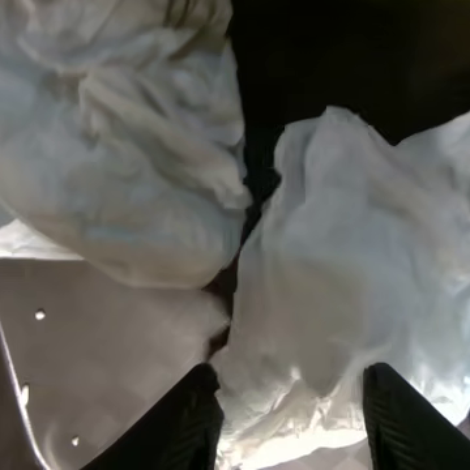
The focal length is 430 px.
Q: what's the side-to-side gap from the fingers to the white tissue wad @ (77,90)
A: left: 3.2 centimeters
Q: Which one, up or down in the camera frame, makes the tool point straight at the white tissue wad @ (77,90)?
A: up
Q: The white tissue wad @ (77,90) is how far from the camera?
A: ~6.6 centimeters
